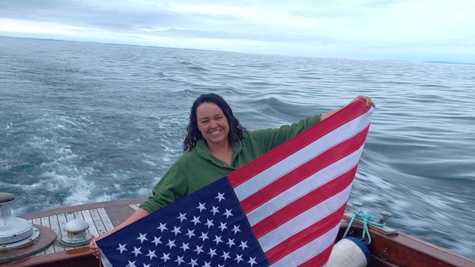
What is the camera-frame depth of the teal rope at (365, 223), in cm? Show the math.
Opposite edges: (351, 213), (385, 225)
True size across the line of sight ≈ 19.5 cm
Apparent size = √((385 - 351)² + (225 - 213)²) = 36 px
Focal length ≈ 470 px
Distance from the camera = focal length × true size / apparent size = 470 × 19.5 / 36 = 254.6 cm
